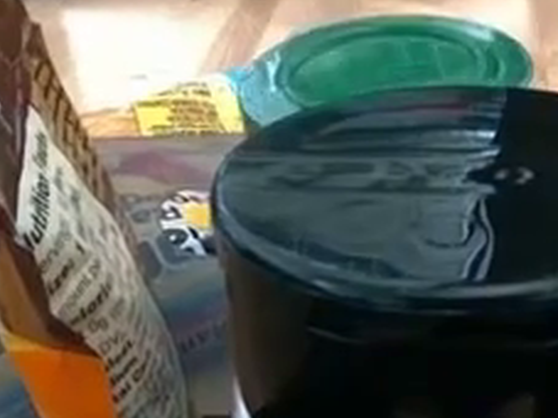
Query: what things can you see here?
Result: a black-lidded container, a green-lidded container, a brown bag with a white label, and something yellow with print on it
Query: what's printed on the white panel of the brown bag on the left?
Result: nutrition facts in black text
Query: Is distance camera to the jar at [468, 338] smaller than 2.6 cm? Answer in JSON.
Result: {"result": false}
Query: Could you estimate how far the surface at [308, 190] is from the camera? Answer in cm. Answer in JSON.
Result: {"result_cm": 7.1}
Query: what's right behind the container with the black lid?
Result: a container with a round green lid is behind it.
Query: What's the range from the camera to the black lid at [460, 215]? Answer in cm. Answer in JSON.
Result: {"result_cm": 6.5}
